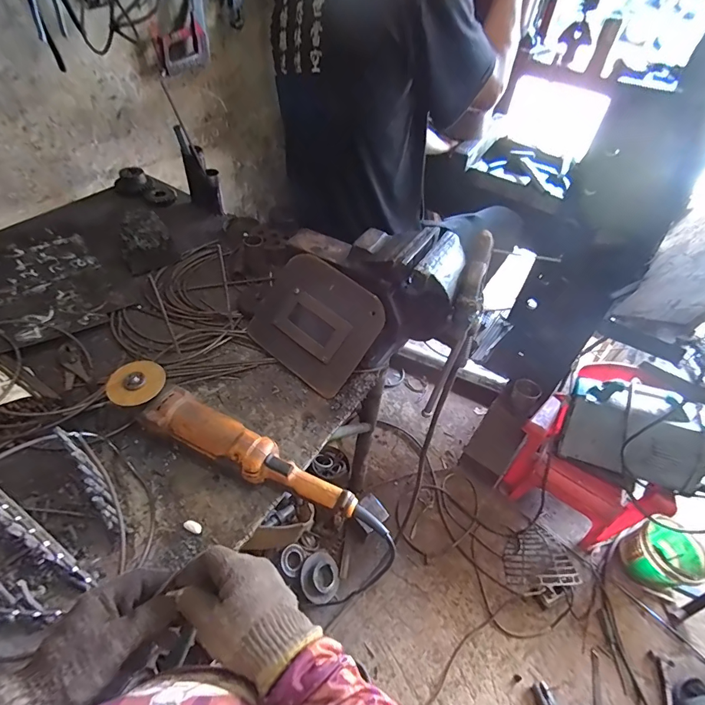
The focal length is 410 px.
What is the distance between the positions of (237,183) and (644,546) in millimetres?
1841

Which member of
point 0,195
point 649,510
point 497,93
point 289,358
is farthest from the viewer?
point 649,510

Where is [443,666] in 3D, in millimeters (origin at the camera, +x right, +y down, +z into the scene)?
(256, 885, 1142)

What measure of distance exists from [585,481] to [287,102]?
1402 millimetres

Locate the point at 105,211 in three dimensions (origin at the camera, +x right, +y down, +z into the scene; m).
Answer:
(-0.608, -0.347, 1.001)

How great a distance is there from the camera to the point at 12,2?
83.7 cm

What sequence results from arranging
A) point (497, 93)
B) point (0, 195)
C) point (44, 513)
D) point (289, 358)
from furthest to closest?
point (0, 195) > point (497, 93) > point (289, 358) > point (44, 513)

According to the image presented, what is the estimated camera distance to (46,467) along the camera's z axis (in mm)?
560

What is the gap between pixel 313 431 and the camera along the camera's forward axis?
2.064 feet

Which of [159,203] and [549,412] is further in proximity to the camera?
[549,412]

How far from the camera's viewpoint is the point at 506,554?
4.415 ft

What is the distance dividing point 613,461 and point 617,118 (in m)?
0.958

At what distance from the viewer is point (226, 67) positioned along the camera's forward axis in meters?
1.332

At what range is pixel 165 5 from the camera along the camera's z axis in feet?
3.547

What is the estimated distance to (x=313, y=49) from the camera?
670 millimetres

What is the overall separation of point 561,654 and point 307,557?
0.789 meters

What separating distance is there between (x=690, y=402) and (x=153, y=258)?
59.03 inches

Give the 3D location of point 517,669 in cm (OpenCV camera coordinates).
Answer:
(46.8, 89.6, 114.8)

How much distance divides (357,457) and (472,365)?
2.620 ft

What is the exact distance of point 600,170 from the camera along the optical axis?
101.0cm

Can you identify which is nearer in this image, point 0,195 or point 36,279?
point 36,279

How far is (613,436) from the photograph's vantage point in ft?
4.038

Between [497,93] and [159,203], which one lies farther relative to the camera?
[159,203]
